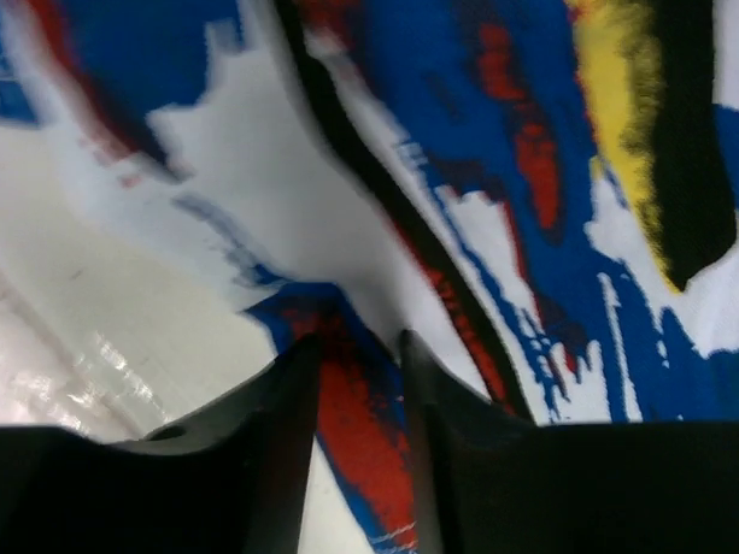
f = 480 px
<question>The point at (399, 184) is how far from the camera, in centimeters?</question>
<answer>13.5 centimeters</answer>
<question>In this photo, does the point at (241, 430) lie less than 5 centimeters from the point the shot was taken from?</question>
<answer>No</answer>
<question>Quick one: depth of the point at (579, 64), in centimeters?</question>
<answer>11.7 centimeters</answer>
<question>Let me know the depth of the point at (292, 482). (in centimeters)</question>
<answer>9.5 centimeters</answer>
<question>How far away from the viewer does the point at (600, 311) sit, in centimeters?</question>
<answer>14.1 centimeters</answer>
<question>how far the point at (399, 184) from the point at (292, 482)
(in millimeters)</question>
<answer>82 millimeters</answer>
